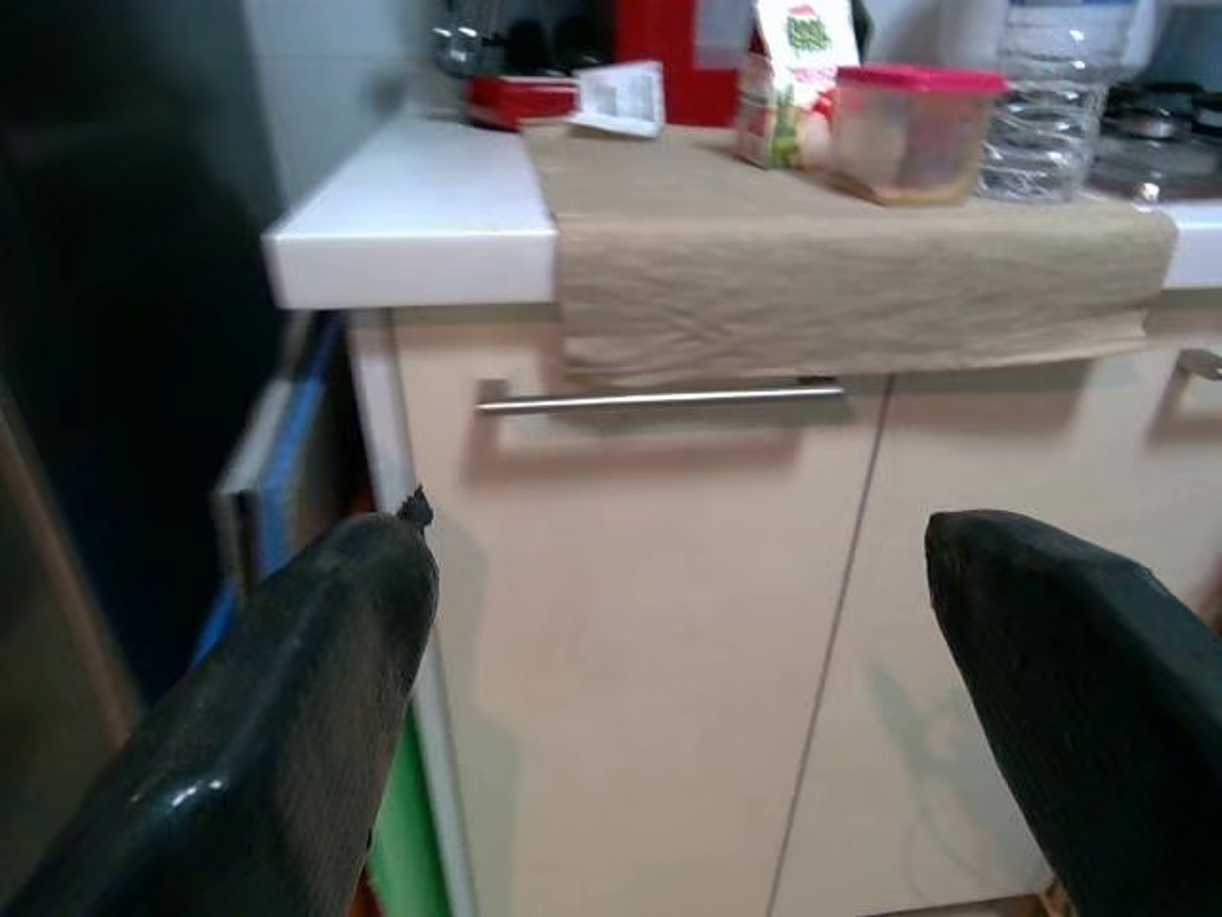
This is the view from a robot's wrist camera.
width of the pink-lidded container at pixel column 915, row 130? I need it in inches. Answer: 3.4 in wide.
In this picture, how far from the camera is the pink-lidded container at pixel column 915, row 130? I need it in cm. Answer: It's roughly 39.9 cm from the lens.
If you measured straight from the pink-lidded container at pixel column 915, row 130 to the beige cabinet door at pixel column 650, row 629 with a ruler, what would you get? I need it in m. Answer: It comes to 0.341 m.
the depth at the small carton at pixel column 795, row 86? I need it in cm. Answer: About 49.7 cm from the camera.
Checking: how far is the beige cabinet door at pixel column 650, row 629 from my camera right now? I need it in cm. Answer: It's 53.2 cm away.
